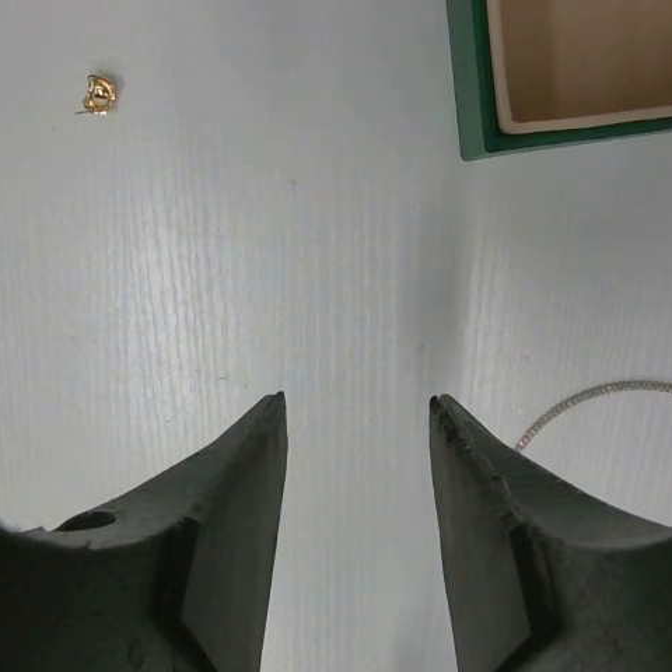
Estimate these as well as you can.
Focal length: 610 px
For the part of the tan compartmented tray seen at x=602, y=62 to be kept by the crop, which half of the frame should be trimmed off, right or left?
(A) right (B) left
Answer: B
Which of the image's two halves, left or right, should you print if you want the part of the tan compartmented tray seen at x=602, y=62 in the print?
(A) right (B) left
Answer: A
